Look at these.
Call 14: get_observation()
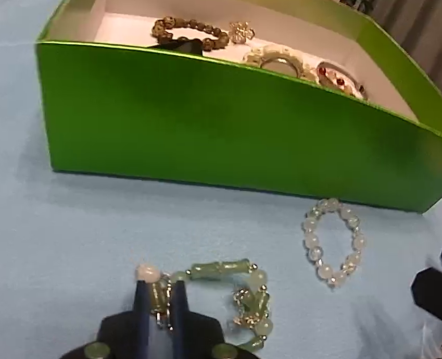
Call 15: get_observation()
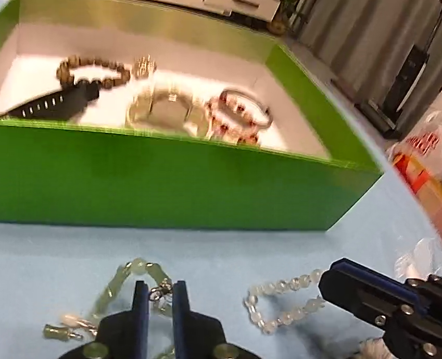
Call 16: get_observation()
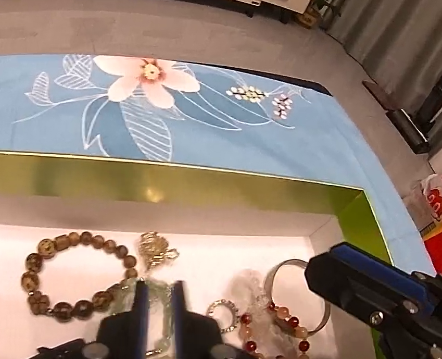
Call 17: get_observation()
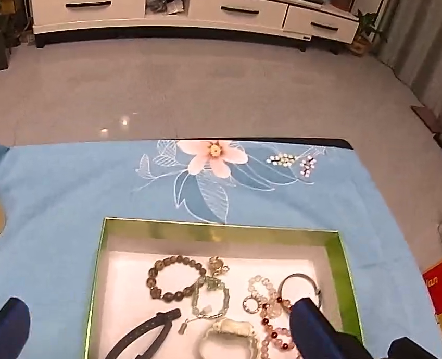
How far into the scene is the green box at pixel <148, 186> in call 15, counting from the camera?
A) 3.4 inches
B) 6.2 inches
B
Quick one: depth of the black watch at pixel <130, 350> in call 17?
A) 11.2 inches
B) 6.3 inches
A
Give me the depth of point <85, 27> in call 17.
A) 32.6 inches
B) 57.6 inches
B
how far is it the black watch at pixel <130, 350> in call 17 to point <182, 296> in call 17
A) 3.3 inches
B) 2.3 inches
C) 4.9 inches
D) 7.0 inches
A
